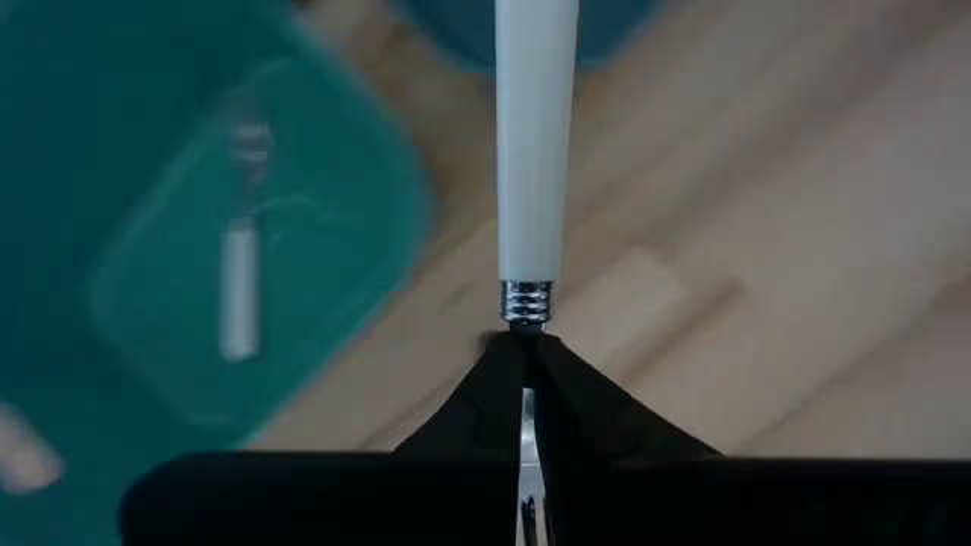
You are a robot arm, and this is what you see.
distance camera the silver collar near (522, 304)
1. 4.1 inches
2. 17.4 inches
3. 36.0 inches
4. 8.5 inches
1
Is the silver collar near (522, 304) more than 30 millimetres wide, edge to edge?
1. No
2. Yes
1
